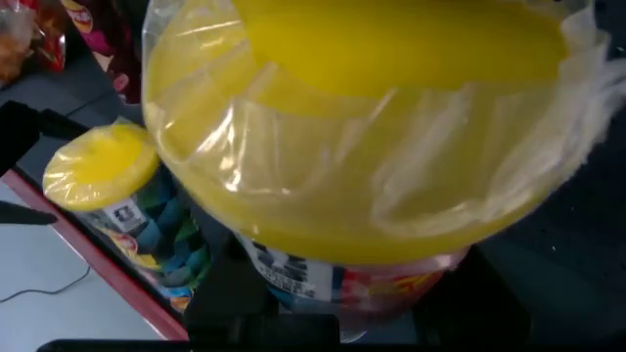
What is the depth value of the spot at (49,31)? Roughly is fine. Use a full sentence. The spot at (49,31) lies at roughly 62 cm from the camera.
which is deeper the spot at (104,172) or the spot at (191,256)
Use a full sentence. From the camera's viewpoint, the farther of the spot at (104,172) and the spot at (191,256) is the spot at (191,256).
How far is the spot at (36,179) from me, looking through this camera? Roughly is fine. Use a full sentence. The camera sees the spot at (36,179) at a depth of 47 cm.
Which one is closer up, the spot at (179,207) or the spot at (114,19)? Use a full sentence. Of the spot at (179,207) and the spot at (114,19), the lower depth value goes to the spot at (179,207).
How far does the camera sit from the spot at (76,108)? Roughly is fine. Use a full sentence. Seen from the camera, the spot at (76,108) lies at a depth of 59 cm.
